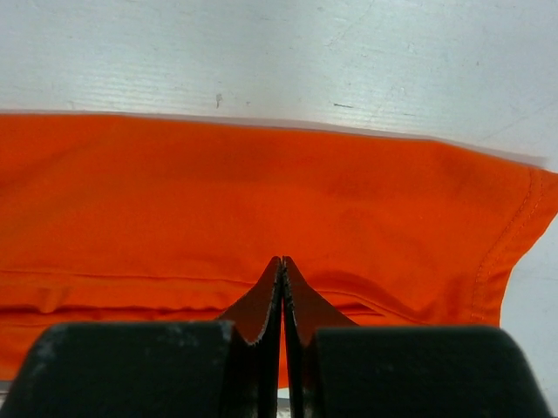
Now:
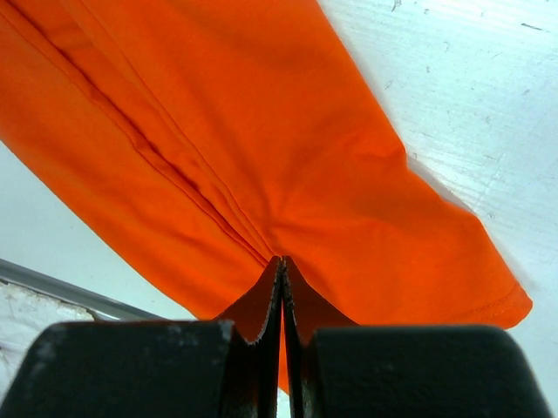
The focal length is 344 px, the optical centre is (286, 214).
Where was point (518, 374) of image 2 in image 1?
on the gripper
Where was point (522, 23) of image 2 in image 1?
[335, 104]
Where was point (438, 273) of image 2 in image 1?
hidden
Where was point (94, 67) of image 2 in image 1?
out of view
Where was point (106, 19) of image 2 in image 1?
out of view
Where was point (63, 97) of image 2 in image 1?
out of view
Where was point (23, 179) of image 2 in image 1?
out of view
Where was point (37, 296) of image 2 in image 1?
out of view
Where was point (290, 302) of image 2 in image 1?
on the gripper
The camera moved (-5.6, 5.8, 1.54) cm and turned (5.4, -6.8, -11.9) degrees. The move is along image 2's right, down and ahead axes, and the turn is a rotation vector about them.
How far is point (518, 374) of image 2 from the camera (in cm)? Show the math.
Match in image 1: it moves with the camera, so can't triangulate
Estimated depth ≈ 3.1 cm
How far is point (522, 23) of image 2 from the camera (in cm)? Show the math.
Match in image 1: (335, 104)
Lens distortion: small
Corrected for the turn = (335, 104) rotated by (-5.4, 6.8, 11.9) degrees = (394, 153)
Parallax in y = 153 - 23 = 130 px
Pixels from centre = 153 - 214 = -61 px
Depth = (focal length * move down - pixels from centre * move ahead) / parallax = (344 * 5.8 - (-61) * 1.54) / 130 = (1995.2 - (-93.94)) / 130 = 2089.14 / 130 = 16.1 cm
